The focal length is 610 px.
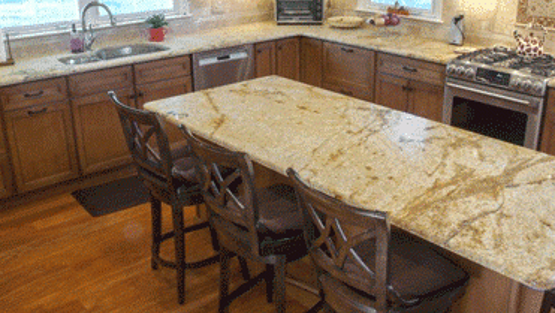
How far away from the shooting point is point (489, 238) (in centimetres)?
197

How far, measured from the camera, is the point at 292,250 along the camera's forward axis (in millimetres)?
2614

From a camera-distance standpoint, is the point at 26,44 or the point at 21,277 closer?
the point at 21,277

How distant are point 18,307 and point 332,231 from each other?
1970 millimetres

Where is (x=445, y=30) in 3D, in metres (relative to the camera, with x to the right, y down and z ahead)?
(1.44, -1.08, 5.21)

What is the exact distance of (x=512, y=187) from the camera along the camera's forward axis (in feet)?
7.62

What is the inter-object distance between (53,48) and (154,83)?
863mm

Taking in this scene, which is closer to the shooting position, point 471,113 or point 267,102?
point 267,102

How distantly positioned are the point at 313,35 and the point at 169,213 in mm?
2235

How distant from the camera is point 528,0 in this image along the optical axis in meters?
4.60

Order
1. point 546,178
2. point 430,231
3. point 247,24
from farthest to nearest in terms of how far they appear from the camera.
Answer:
point 247,24 → point 546,178 → point 430,231

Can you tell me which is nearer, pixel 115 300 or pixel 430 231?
pixel 430 231

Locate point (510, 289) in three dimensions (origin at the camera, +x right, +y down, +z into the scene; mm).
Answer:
(848, 483, 2186)

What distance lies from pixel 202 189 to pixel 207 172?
0.33 feet

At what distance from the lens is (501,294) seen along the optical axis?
7.32 feet

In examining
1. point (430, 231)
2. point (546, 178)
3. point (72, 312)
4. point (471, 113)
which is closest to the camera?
point (430, 231)

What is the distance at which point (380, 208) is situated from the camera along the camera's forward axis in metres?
2.18

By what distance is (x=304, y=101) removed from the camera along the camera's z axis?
11.2 ft

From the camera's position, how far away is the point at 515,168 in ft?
8.20

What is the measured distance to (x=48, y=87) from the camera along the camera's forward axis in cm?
433

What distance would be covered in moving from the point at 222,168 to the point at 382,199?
3.55ft

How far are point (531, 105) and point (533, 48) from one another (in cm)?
63

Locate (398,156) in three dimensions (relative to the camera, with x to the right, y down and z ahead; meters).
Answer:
(0.53, 0.00, 2.64)
